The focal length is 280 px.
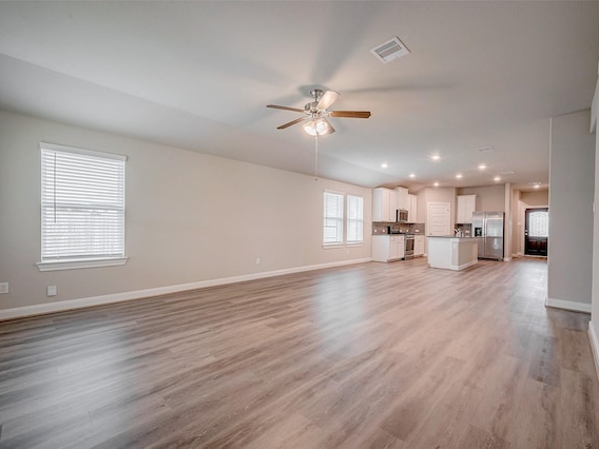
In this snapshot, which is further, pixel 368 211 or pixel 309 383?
pixel 368 211

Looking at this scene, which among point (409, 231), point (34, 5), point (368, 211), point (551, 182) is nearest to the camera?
point (34, 5)

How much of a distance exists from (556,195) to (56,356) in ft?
21.4

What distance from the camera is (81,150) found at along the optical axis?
396 cm

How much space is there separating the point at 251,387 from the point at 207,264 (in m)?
3.69

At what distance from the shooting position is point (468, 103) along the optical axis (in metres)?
3.75

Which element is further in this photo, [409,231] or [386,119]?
[409,231]

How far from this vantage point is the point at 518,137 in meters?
5.18

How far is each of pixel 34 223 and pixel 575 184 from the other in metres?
7.57

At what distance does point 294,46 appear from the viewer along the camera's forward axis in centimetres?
254

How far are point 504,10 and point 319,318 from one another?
3.48 m

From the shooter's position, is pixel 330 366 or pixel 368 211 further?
pixel 368 211

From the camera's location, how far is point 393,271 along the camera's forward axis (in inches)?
303

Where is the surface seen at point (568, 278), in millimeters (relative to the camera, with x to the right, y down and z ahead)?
(3956, 798, 4207)

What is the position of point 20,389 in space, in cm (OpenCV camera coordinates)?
(-206, 122, 200)

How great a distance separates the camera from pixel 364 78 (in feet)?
10.1

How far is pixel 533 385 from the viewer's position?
219 cm

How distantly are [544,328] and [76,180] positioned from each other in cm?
651

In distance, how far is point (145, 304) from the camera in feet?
13.7

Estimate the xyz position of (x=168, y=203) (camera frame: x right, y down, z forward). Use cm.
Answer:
(-233, -36, 487)

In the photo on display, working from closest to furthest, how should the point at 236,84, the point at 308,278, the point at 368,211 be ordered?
the point at 236,84 → the point at 308,278 → the point at 368,211

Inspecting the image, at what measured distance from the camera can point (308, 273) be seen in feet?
23.6

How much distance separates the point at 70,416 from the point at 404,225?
11.7 meters
